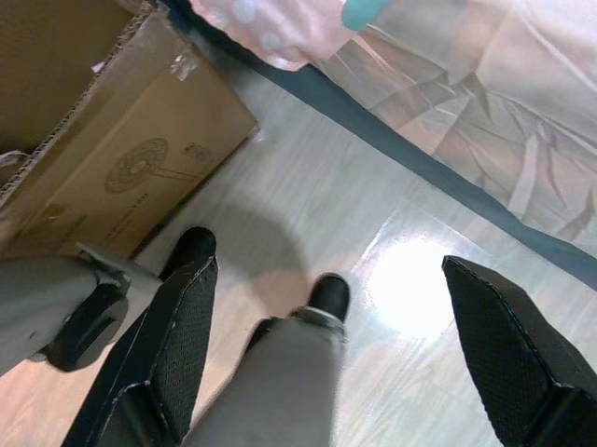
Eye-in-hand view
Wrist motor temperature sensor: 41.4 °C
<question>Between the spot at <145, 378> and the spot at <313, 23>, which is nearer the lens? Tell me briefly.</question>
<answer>The spot at <145, 378>, it seems.</answer>
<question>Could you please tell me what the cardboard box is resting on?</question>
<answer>The floor</answer>
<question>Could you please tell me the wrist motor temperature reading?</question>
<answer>The wrist motor temperature reads 41.4 °C.</answer>
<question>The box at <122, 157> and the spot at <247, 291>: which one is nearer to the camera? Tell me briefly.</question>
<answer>The box at <122, 157> is nearer.</answer>
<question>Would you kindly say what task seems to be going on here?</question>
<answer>Possibly tidying or packing items</answer>
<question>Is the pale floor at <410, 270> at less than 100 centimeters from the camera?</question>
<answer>yes</answer>
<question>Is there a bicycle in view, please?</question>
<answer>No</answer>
